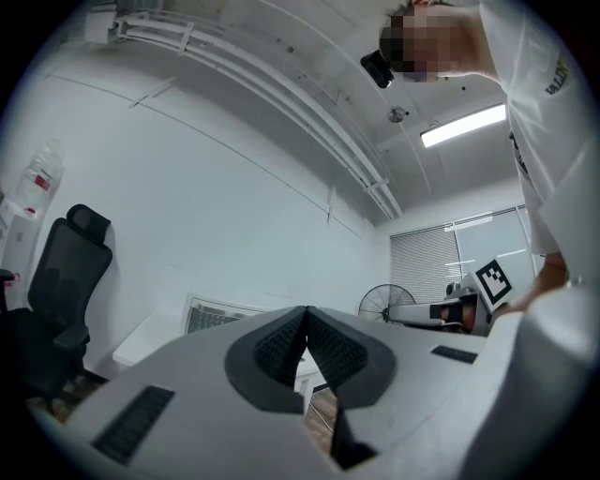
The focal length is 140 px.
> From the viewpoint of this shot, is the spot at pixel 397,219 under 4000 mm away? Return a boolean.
True
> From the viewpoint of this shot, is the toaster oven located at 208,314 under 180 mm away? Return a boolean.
False
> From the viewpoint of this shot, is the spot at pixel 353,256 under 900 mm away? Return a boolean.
False
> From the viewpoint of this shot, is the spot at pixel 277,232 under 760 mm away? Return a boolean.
False
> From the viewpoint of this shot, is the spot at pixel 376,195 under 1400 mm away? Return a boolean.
False
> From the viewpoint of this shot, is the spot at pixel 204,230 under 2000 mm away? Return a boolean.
True
